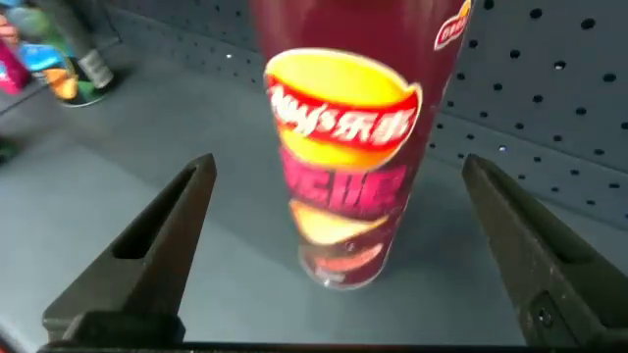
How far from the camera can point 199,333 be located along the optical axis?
0.216 meters

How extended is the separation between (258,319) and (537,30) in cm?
26.0

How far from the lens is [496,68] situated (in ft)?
0.752

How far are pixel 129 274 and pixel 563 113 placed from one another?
0.271m

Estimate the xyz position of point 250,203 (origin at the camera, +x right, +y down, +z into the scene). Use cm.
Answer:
(-5.6, 2.3, 28.2)

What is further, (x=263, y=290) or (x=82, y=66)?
(x=82, y=66)

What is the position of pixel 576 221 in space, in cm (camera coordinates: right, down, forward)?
(21.3, 3.6, 26.5)

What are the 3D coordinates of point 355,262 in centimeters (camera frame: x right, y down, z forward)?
(2.4, 4.9, 18.6)

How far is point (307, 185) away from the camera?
133 millimetres

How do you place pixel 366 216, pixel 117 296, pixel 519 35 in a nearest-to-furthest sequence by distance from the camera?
pixel 117 296 < pixel 366 216 < pixel 519 35

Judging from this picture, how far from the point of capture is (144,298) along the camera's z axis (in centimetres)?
7.3

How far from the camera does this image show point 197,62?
0.402m

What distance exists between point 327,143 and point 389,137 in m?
0.020

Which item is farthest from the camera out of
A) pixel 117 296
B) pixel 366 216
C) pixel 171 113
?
pixel 171 113

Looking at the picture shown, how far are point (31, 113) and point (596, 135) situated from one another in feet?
1.726

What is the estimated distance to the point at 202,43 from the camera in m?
0.381

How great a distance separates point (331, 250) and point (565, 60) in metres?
0.189

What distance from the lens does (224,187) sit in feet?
0.959

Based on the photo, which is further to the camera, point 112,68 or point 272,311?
point 112,68

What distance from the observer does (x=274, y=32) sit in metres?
0.085

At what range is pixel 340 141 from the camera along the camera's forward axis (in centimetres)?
10.5

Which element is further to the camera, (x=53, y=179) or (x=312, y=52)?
(x=53, y=179)

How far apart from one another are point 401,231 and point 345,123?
18.4 centimetres
